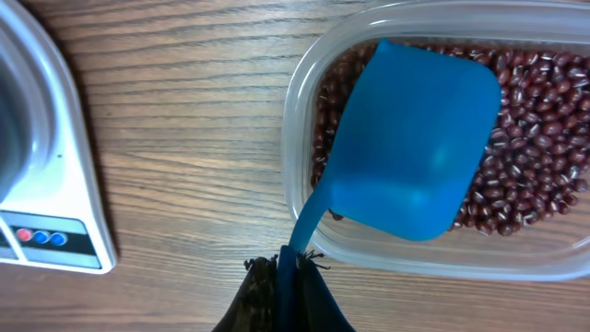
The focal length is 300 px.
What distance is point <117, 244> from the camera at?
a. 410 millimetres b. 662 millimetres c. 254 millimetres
c. 254 millimetres
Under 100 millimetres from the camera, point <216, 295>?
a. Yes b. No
b. No
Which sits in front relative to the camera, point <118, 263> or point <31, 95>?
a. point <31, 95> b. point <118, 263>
a. point <31, 95>
